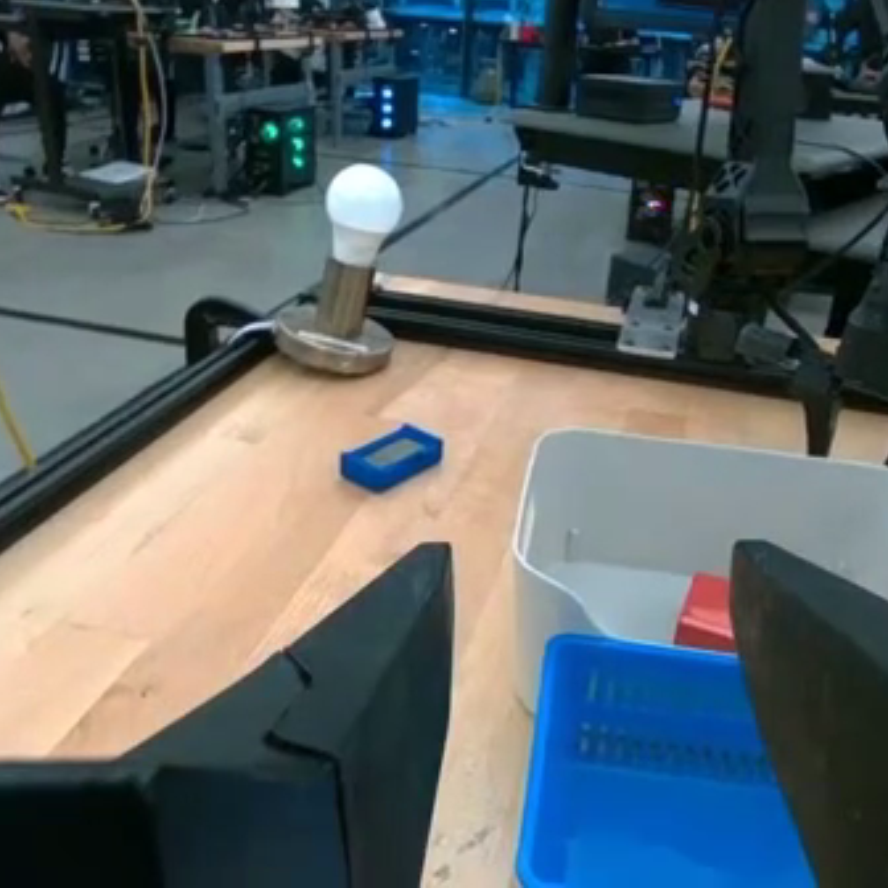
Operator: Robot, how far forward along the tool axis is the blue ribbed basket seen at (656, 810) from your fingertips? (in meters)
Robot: 0.162m
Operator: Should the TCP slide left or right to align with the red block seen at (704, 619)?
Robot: Right
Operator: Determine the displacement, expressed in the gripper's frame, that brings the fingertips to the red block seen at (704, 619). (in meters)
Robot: Right 0.080m, down 0.169m, forward 0.249m
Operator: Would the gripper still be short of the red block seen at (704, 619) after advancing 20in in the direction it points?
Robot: No
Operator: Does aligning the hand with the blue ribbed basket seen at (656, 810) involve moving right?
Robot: Yes
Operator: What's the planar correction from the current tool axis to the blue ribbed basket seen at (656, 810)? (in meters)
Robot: Right 0.046m, down 0.198m
